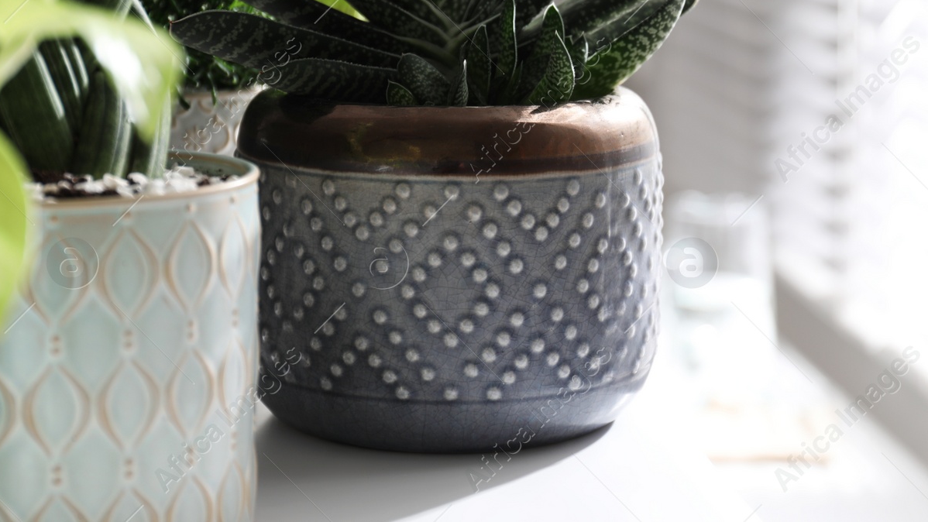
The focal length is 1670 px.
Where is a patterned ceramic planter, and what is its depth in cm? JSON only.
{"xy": [455, 268], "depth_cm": 56.5}
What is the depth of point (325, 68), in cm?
57.9
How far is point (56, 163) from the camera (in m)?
0.508
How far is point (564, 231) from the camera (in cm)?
57.1
